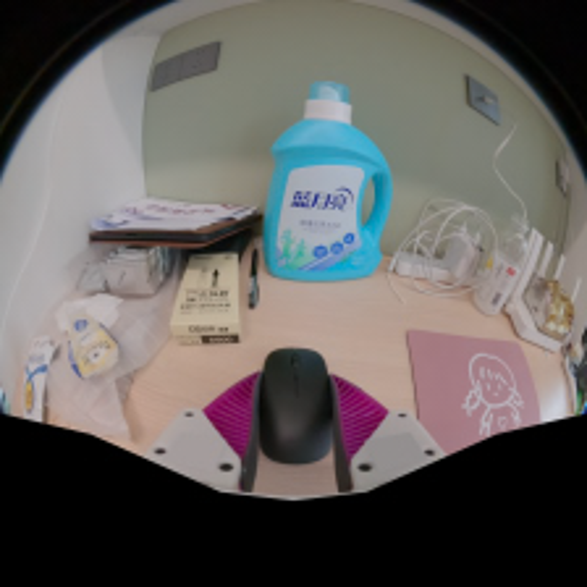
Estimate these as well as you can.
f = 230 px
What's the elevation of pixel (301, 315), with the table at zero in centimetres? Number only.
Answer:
0.0
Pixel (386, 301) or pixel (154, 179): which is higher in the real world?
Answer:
pixel (154, 179)
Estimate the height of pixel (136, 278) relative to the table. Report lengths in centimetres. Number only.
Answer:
3.7
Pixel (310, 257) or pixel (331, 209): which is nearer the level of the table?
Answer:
pixel (310, 257)
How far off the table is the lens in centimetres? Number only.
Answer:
18.9
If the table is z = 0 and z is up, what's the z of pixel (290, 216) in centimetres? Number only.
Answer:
9.6
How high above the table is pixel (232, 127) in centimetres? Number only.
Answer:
22.0
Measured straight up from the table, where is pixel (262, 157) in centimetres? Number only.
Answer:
15.8
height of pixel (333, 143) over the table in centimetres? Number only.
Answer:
19.2
